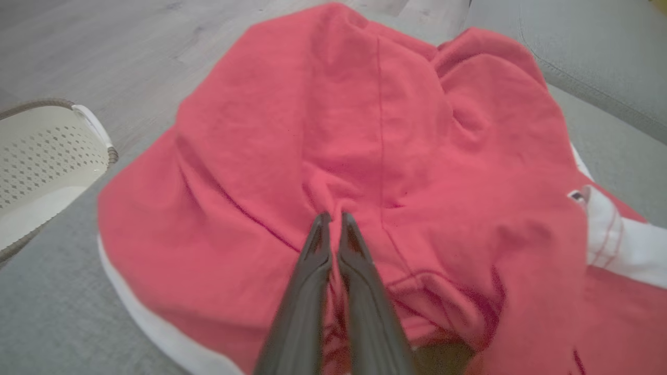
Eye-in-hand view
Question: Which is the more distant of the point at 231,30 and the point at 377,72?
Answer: The point at 231,30.

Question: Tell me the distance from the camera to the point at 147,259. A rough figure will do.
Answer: About 93 mm.

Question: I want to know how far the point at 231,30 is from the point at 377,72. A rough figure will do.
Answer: About 917 mm.

